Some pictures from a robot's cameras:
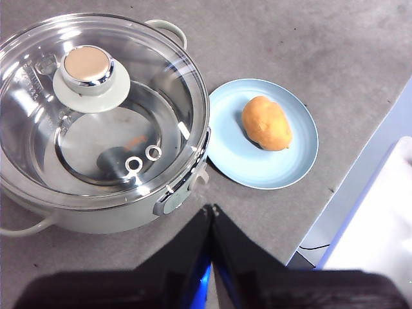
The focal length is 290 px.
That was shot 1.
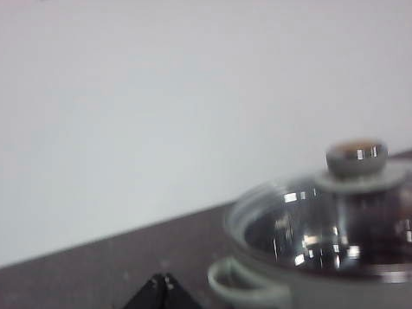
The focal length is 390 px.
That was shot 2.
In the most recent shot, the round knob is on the right.
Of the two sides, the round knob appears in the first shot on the left.
